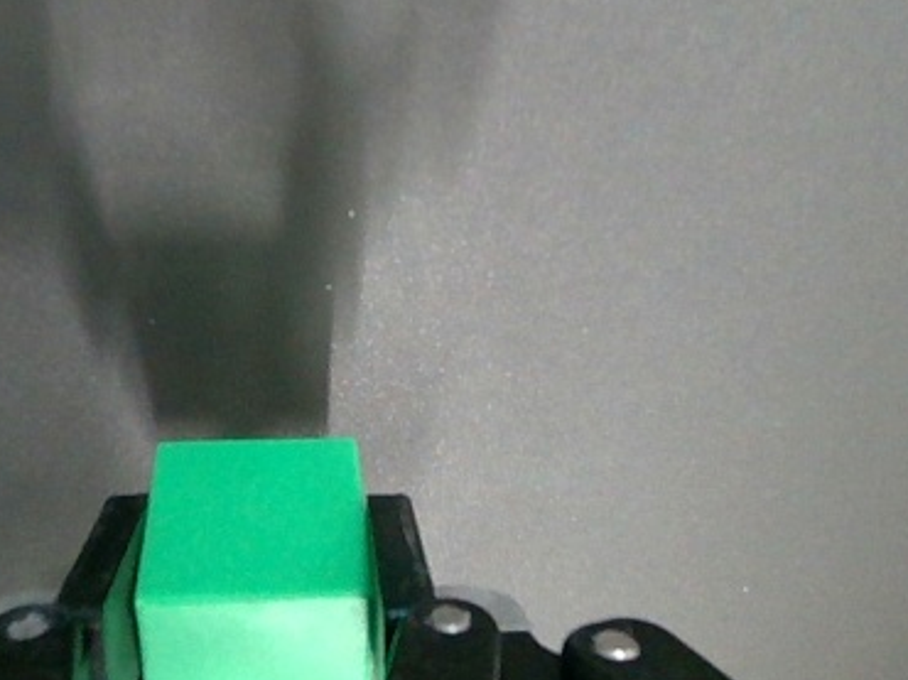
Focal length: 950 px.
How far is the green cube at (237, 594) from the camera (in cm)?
13.2
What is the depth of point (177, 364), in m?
0.184
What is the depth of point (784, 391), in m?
0.191
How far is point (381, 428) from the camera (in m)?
0.192
